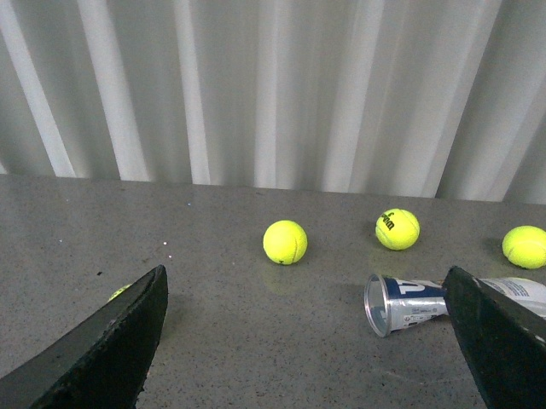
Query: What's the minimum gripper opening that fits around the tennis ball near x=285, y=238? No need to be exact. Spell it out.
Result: Seven centimetres.
